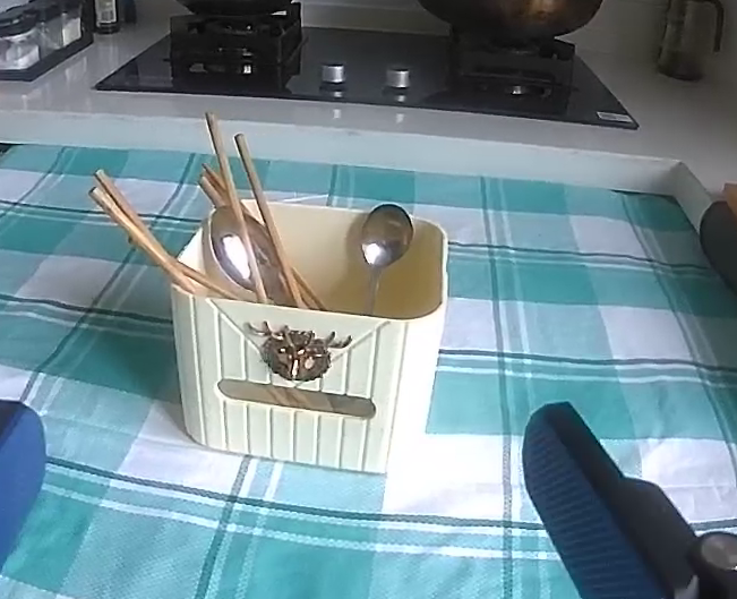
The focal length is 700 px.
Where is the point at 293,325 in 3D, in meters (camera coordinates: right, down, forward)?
(-0.041, 0.015, 0.388)

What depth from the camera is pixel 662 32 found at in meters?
1.186

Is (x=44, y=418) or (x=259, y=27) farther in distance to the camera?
(x=259, y=27)

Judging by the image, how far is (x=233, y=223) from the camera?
0.475m

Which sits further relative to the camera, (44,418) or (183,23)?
(183,23)

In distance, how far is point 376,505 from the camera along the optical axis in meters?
0.429

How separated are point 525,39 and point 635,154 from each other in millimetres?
274

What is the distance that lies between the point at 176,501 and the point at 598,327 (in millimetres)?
383

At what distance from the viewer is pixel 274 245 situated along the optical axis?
462mm

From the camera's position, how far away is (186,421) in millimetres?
459

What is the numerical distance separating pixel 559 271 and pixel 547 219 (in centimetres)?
10.5

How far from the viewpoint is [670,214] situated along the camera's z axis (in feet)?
2.584

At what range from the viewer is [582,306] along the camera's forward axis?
0.626m

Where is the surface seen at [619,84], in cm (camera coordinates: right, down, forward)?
(42.5, -34.2, 106.4)

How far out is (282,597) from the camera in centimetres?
36.6

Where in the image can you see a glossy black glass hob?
(370, 82)

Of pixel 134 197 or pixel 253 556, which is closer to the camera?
pixel 253 556

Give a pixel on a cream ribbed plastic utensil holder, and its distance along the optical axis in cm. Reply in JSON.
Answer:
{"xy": [308, 376], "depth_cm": 40.7}

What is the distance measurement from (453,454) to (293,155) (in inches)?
18.80
